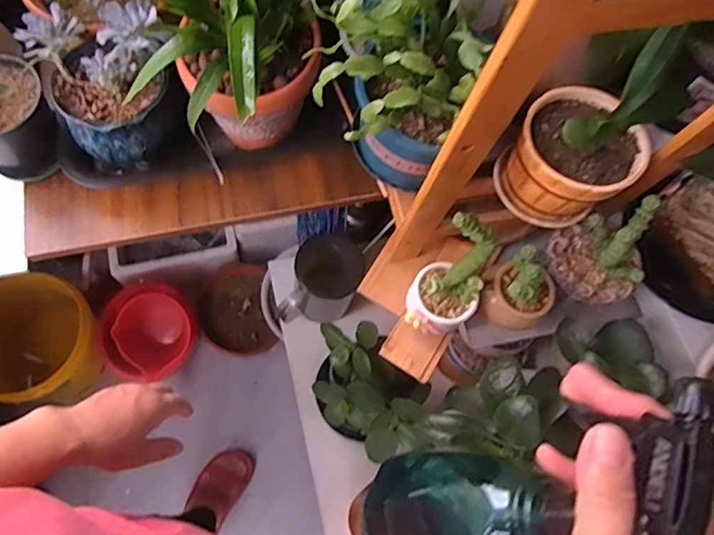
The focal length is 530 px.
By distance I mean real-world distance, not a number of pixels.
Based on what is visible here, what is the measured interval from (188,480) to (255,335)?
37.2 cm

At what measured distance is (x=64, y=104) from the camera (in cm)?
51.9

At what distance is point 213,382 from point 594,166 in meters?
1.009

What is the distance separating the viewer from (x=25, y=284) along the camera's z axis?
3.454ft

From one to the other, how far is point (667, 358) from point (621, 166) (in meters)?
0.226

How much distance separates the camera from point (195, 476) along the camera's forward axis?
4.128ft

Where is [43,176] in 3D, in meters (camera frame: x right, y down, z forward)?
(-0.386, -0.112, 0.606)

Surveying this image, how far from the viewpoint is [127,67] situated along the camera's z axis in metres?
0.501

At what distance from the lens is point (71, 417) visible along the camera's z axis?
0.433 metres

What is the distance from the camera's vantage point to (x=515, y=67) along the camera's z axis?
1.048 feet

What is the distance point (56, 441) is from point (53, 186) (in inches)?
13.34

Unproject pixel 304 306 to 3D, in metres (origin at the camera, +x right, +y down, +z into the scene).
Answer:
(-0.103, 0.069, 0.987)

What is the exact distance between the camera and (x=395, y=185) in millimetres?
562

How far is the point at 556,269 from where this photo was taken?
57.2 centimetres

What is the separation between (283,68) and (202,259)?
80.1cm

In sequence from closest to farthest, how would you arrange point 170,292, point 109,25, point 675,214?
point 109,25 < point 675,214 < point 170,292

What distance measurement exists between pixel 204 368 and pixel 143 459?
817mm

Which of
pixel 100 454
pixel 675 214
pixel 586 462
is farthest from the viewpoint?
pixel 675 214

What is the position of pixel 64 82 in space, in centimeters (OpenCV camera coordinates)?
(-31.5, -19.9, 52.6)

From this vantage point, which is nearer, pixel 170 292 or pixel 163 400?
pixel 163 400

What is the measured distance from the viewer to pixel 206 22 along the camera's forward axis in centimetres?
47.5

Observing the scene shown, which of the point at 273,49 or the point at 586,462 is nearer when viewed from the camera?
the point at 586,462

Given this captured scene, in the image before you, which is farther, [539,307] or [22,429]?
[539,307]
